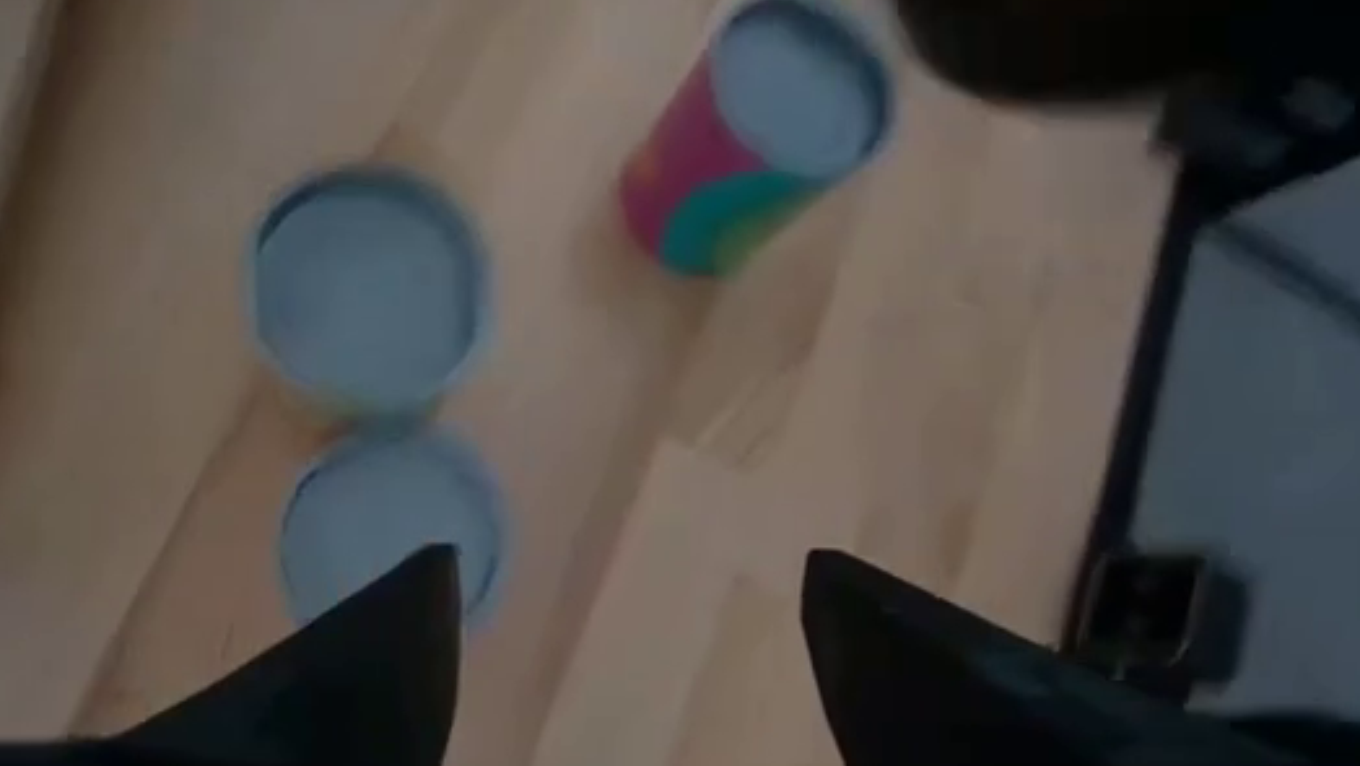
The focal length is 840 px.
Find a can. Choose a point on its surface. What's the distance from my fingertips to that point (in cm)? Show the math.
Where the fingertips would meet: at (649, 596), depth ≈ 11.0 cm
Can: at (769, 125), depth ≈ 26.3 cm
Ahead = object depth - fingertip depth = 26.3 - 11.0 = 15.3 cm
Right of the fingertips ≈ 5.2 cm
Down from the fingertips ≈ -12.0 cm
Straight-line distance = √(ahead² + right² + down²) = √(15.3² + 5.2² + (-12.0)²) = 20.1 cm
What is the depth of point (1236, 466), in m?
1.681
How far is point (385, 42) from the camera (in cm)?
31.4
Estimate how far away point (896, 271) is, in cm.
36.1
